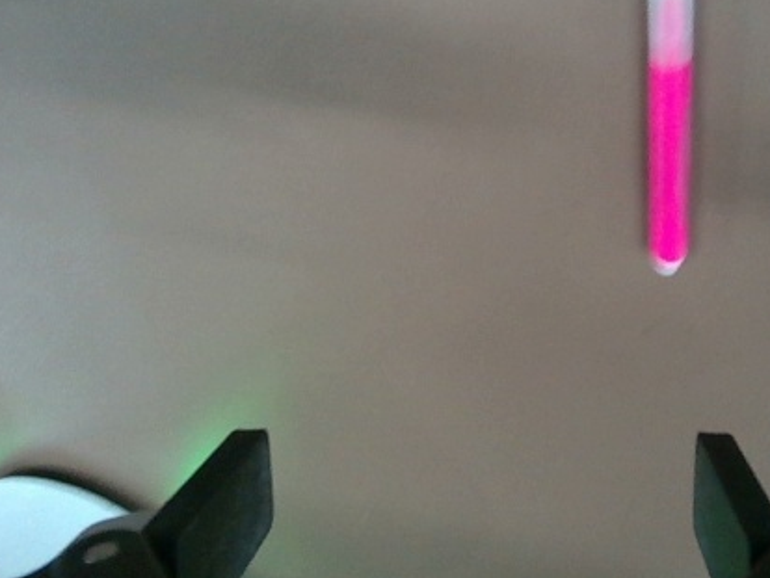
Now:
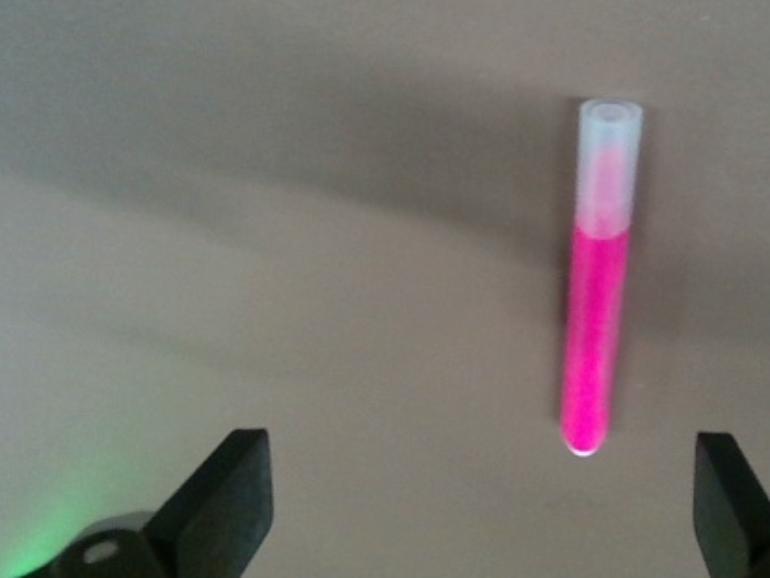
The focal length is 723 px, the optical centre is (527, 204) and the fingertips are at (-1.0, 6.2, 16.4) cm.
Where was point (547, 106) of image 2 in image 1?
out of view
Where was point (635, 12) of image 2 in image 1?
out of view
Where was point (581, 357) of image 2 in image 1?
[662, 178]
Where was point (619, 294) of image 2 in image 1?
[688, 120]
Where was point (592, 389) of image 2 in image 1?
[673, 207]
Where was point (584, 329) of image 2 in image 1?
[663, 152]
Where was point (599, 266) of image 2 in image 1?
[671, 95]
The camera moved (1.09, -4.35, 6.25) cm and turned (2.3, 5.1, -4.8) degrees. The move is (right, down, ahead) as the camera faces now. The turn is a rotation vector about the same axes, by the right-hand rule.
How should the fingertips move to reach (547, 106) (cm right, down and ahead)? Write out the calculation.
Same point in image 1: out of view, so can't triangulate
Depth by eye ≈ 18.8 cm
Right of the camera = (x - centre x) · depth / focal length = (547 - 527) · 18.8 / 723 = 0.5 cm
Down from the camera = (y - centre y) · depth / focal length = (106 - 204) · 18.8 / 723 = -2.5 cm
Offset = (right, down, depth) - fingertips = (0.5, -2.5, 18.8) - (-1.0, 6.2, 16.4) = (1.5, -8.7, 2.4) cm
Between the fingers? no
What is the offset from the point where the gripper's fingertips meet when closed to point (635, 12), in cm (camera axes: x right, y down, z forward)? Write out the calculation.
Same point in image 1: out of view, so can't triangulate
Depth by eye ≈ 17.1 cm
Right of the camera = (x - centre x) · depth / focal length = (635 - 527) · 17.1 / 723 = 2.6 cm
Down from the camera = (y - centre y) · depth / focal length = (12 - 204) · 17.1 / 723 = -4.5 cm
Offset = (right, down, depth) - fingertips = (2.6, -4.5, 17.1) - (-1.0, 6.2, 16.4) = (3.6, -10.7, 0.7) cm
Between the fingers? no
